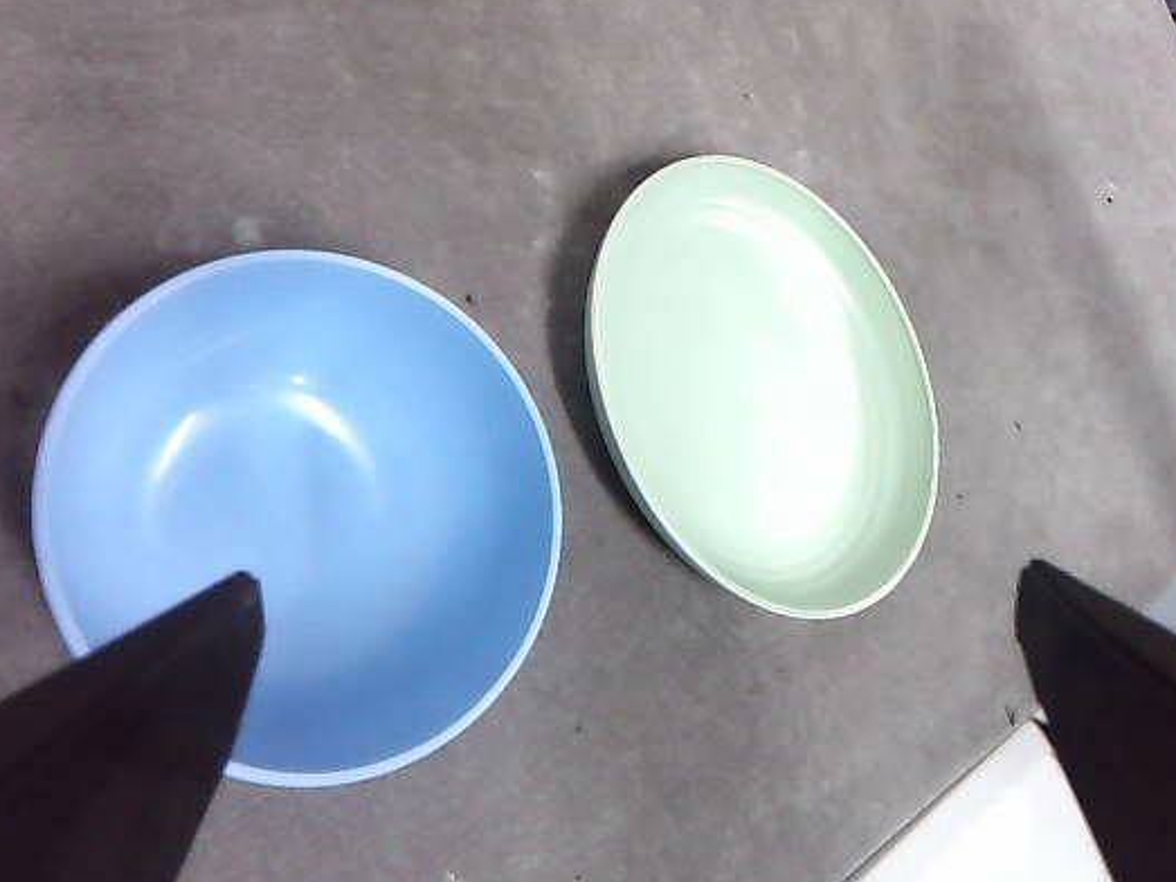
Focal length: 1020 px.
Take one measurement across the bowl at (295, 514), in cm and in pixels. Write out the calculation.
Real span ≈ 13.6 cm
Opposite edges: (91, 345), (511, 673)
Span in pixels = √((511 − 91)² + (673 − 345)²) = 533 px
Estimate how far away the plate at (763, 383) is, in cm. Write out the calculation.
Real span ≈ 19.8 cm
Opposite edges: (692, 159), (830, 618)
Span in pixels = √((830 − 692)² + (618 − 159)²) = 479 px
Depth = focal length × real span / span in pixels = 1020 × 19.8 / 479 = 42.2 cm
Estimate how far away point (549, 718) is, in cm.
34.3
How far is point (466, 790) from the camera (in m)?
0.32
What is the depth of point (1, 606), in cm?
26.2
